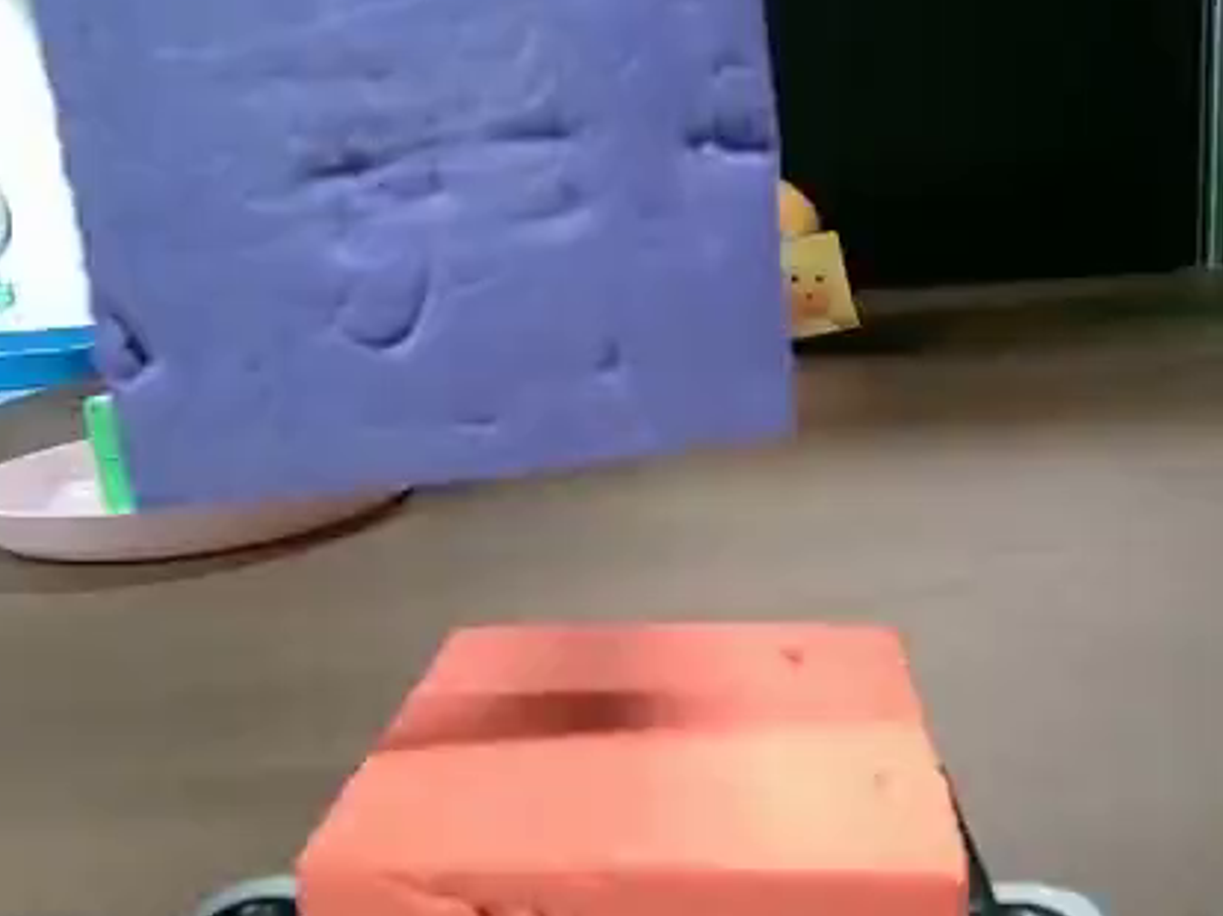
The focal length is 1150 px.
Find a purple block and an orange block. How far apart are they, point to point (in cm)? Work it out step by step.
Purple block: at (400, 22), depth ≈ 9.7 cm
Orange block: at (636, 879), depth ≈ 9.6 cm
Offset in the image plane ≈ 7.5 cm
Depth offset = 9.7 - 9.6 = 0.1 cm
Distance = √(offset in the image plane² + depth offset²) = √(7.5² + 0.1²) = 7.5 cm
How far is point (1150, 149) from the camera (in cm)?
133.9
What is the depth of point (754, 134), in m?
0.104
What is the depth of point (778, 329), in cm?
11.0
